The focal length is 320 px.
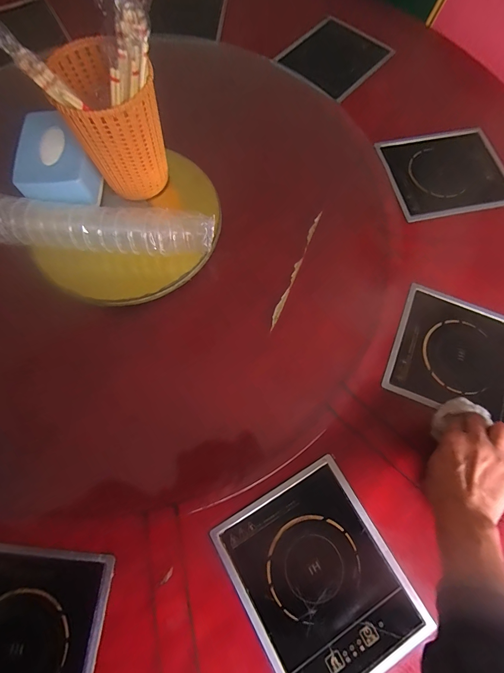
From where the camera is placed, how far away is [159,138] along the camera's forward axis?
488 mm

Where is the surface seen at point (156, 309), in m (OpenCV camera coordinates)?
(-0.164, -0.047, 0.552)

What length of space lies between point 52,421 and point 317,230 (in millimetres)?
564

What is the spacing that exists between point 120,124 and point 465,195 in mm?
624

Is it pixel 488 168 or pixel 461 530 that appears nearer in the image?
pixel 461 530

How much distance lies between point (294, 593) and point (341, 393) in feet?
0.884

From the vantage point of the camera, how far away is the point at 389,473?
0.460 meters

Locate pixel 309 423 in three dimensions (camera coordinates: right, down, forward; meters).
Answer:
(0.085, 0.130, 0.477)

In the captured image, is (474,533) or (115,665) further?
(115,665)

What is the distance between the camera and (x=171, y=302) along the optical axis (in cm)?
55.1

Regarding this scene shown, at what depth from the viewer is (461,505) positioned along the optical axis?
1.164 feet

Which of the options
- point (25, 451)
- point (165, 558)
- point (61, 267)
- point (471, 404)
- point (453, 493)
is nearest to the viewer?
point (453, 493)

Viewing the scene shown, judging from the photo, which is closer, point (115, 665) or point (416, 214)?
point (115, 665)

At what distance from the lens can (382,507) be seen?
449 mm

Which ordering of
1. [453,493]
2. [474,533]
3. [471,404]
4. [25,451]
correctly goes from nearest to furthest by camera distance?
[474,533]
[453,493]
[471,404]
[25,451]

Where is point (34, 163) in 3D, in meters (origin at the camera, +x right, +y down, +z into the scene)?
(-0.371, -0.296, 0.546)

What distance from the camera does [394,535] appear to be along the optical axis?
437 mm

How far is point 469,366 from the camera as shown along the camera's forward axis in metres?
0.515

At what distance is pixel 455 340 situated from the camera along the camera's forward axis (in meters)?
0.528

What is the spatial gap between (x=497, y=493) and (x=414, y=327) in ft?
0.834

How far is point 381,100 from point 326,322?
0.550 m

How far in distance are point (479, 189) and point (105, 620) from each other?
0.929m

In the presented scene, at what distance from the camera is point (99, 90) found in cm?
47.3
